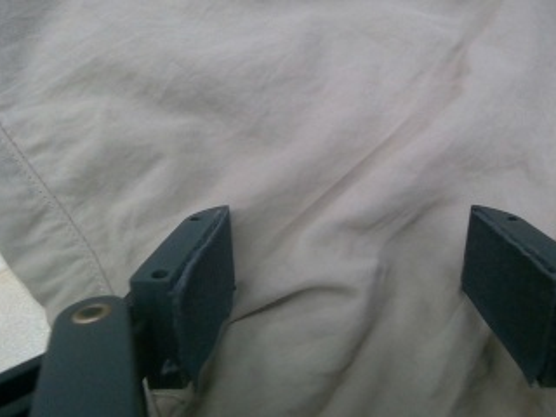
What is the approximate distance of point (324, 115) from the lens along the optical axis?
0.436 feet

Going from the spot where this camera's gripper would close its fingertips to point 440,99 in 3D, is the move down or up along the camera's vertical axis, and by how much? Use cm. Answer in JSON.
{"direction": "up", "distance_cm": 4.8}

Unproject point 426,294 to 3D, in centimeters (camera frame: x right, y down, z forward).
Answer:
(4.4, 2.5, 10.8)

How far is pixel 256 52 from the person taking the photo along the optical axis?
5.56 inches

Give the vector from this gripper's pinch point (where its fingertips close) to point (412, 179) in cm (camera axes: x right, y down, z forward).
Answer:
(2.3, -1.6, 0.7)

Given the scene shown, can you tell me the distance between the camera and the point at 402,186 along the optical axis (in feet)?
0.381

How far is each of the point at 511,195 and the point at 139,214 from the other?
0.123m

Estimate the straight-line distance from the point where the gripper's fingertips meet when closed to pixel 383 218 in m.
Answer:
0.014

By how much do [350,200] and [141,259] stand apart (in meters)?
0.064

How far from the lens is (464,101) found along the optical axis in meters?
0.137

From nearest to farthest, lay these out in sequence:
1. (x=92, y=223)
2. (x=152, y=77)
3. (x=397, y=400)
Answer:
(x=397, y=400), (x=92, y=223), (x=152, y=77)

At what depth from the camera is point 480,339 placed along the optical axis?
0.098 meters

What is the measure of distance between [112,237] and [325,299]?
0.214 ft

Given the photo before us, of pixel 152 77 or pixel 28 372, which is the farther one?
pixel 152 77

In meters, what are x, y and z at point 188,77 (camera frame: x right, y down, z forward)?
(-0.031, -0.047, 0.137)

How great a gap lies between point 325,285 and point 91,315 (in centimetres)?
5.9

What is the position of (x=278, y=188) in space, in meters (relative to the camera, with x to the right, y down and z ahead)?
(0.001, -0.006, 0.116)

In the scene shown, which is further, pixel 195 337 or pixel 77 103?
pixel 77 103

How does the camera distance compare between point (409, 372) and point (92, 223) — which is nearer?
point (409, 372)

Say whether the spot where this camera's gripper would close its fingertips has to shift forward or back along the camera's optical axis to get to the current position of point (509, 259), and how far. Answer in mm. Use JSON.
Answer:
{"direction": "back", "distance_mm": 35}

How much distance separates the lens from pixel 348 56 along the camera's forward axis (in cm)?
15.0

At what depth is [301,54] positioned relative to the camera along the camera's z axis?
0.144m

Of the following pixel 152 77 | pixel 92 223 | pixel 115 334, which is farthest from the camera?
pixel 152 77

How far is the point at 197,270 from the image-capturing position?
0.251ft

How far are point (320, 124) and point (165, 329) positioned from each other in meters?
0.087

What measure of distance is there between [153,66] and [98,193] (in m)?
0.051

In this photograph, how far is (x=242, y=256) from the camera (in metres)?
0.112
